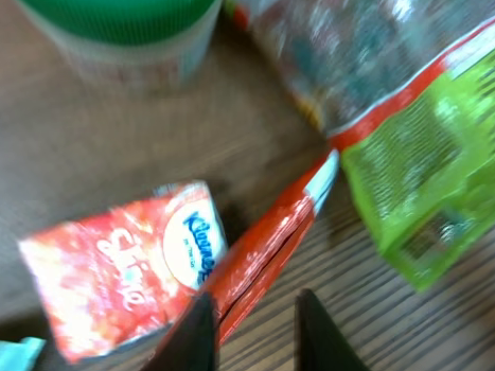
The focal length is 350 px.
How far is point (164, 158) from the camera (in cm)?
16.4
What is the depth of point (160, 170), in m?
0.163
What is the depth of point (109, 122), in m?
0.157
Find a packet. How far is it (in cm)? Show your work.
Pixel: (121, 263)
Edges: (43, 304), (222, 235)
Apparent span = sqrt((222 - 43)^2 + (304 - 235)^2) = 192 px
Real span: about 7.2 cm
Depth = focal length * real span / apparent span = 350 * 7.2 / 192 = 13.1 cm
